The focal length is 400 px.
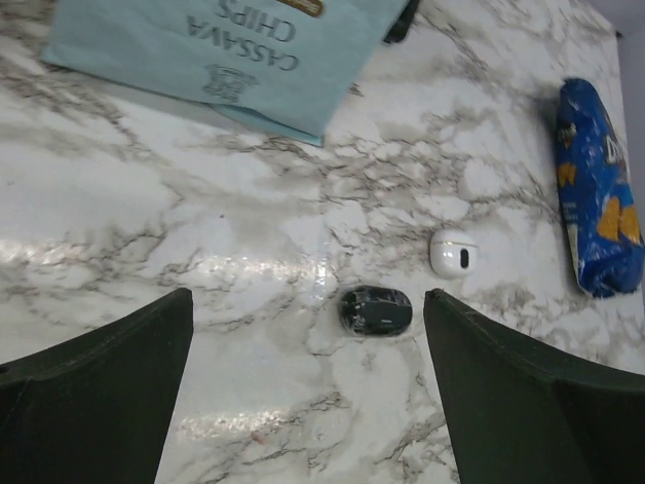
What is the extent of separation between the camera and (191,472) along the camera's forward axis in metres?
0.249

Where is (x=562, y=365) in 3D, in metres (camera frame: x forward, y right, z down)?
(0.077, 0.047, 0.024)

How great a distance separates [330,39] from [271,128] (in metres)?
0.093

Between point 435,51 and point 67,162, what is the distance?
1.221 feet

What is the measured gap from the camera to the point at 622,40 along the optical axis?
2.432 feet

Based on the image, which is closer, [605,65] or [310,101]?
[310,101]

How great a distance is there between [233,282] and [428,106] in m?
0.274

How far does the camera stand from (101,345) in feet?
0.301

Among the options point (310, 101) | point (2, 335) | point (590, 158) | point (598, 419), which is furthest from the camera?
point (590, 158)

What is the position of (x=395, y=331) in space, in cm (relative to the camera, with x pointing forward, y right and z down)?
(32.2, 5.9, 7.2)

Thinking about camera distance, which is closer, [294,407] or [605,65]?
[294,407]

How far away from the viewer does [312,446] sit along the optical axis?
0.963ft

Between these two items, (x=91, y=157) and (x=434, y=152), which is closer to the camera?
(x=91, y=157)

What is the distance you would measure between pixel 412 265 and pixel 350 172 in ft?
0.338

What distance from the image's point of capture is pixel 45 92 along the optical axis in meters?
0.237

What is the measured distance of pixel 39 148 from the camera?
0.231 metres

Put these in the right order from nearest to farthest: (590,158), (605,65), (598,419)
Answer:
(598,419) → (590,158) → (605,65)

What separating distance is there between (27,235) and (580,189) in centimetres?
55.7

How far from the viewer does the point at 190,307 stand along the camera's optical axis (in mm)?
147

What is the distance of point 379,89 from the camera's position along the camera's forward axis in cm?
38.1

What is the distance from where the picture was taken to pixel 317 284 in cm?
31.5

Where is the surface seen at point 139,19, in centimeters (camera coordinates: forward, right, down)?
(20.3, -9.2, -11.2)

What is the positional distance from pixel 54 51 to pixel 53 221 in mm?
95
